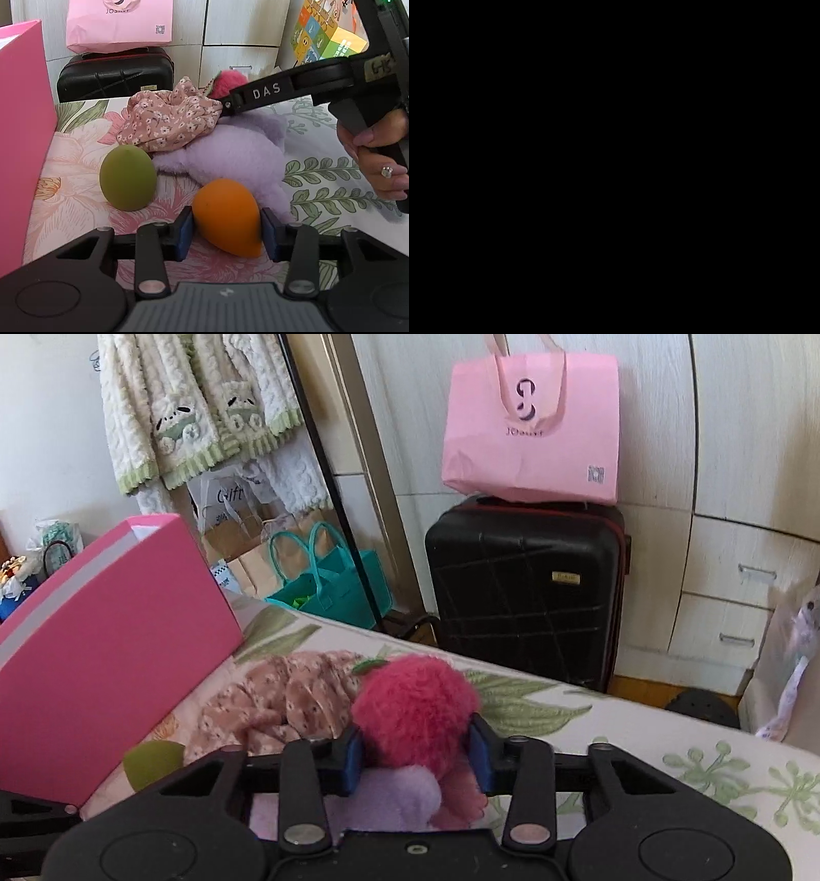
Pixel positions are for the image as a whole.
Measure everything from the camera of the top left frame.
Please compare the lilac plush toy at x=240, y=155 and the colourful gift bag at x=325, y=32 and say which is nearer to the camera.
the lilac plush toy
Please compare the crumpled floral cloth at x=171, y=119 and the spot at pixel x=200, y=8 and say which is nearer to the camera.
the crumpled floral cloth at x=171, y=119
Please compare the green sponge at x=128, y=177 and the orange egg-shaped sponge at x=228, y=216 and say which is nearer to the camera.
the orange egg-shaped sponge
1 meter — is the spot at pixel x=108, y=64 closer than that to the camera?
yes
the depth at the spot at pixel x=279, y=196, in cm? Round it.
17 centimeters
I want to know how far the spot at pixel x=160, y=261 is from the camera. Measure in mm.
76 millimeters
